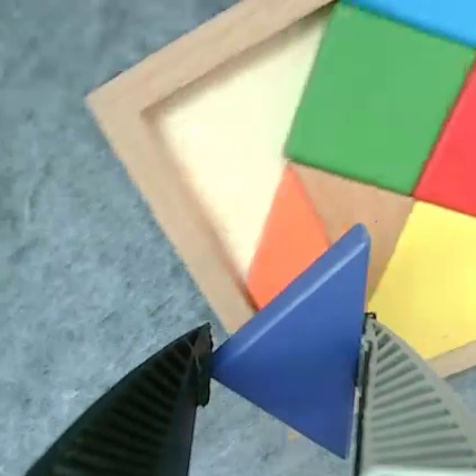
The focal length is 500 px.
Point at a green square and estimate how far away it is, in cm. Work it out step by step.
Location: (380, 95)
Edges: (309, 76), (442, 125)
Size in pixels = √((442 − 309)² + (125 − 76)²) = 142 px
Real size ≈ 3.4 cm
Distance = focal length × real size ÷ size in pixels = 500 × 3.4 ÷ 142 = 12.0 cm
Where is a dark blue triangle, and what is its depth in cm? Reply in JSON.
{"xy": [303, 346], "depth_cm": 12.4}
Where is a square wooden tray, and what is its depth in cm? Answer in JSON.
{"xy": [126, 107], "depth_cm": 12.6}
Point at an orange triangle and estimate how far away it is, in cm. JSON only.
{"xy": [287, 240], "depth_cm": 13.9}
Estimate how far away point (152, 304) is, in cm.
15.7
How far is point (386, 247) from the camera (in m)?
0.138
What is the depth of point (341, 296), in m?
0.121
